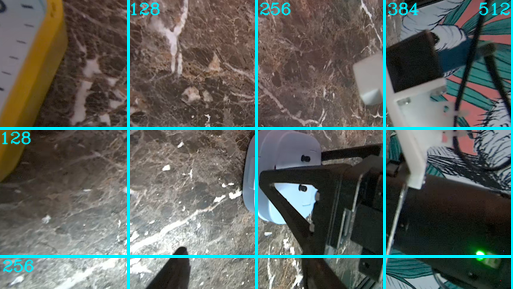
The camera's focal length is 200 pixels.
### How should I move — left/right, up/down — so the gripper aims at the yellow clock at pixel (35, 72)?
Needs 3.2 inches to the left and 3.0 inches up to point at the yellow clock at pixel (35, 72).

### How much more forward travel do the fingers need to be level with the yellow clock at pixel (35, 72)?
It's 0.7 inches.

